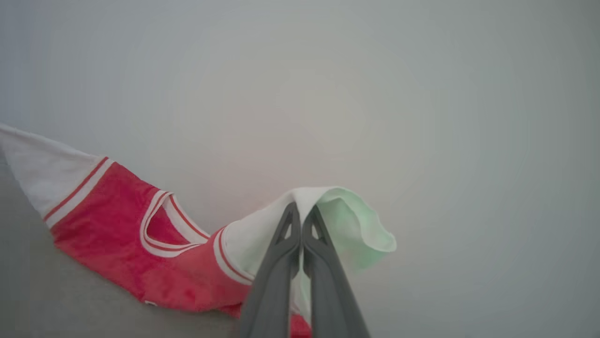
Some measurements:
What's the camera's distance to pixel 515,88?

19.6 cm from the camera.

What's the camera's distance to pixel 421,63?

21.4 cm from the camera.

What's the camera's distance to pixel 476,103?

20.6 cm from the camera.

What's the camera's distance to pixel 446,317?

26.9 cm from the camera.

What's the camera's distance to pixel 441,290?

26.4 cm from the camera.

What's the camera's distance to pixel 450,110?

21.6 cm from the camera.

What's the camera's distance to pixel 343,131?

Pixel 343,131 sits about 25.8 cm away.

